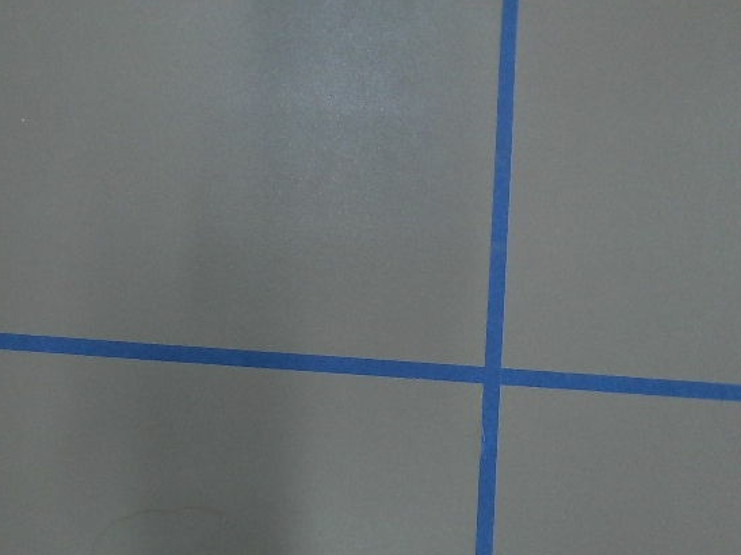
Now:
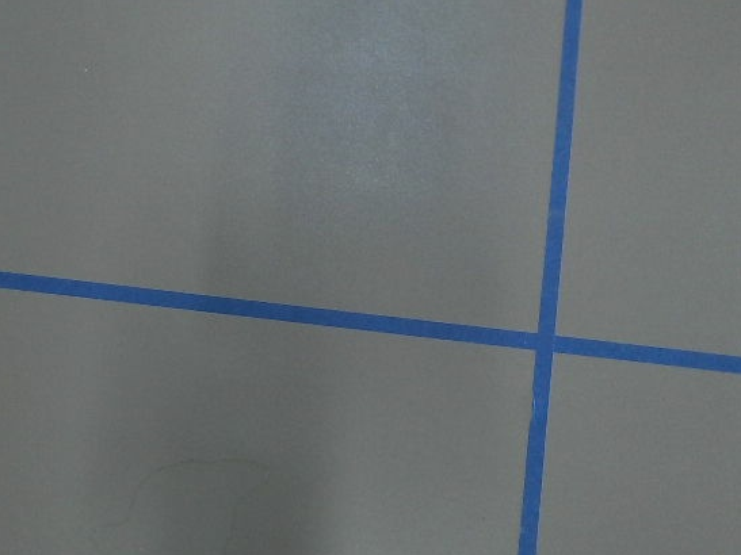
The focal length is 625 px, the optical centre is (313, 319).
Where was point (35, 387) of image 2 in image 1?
out of view
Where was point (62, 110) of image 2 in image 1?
[3, 163]
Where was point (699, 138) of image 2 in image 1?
[636, 166]
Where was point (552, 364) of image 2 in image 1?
[499, 397]
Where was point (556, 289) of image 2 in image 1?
[501, 322]
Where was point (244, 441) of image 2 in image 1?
[200, 488]
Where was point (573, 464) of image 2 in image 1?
[524, 495]
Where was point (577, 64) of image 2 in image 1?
[514, 96]
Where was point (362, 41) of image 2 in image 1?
[300, 81]
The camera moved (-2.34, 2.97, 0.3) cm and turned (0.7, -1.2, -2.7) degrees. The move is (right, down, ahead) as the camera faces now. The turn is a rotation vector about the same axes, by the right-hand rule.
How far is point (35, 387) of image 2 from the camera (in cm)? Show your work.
Match in image 1: out of view, so can't triangulate
Estimated depth ≈ 37.5 cm
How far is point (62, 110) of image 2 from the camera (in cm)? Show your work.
Match in image 1: (3, 163)
Lens distortion: small
Without the rotation = (3, 163) rotated by (-0.7, 1.2, 2.7) degrees = (27, 159)
Shift in y = 159 - 110 = 49 px
Pixels from centre = 159 - 319 = -160 px
Depth = (focal length * move down - pixels from centre * move ahead) / shift = (625 * 2.97 - (-160) * 0.3) / 49 = (1856.25 - (-48)) / 49 = 1904.25 / 49 = 38.9 cm
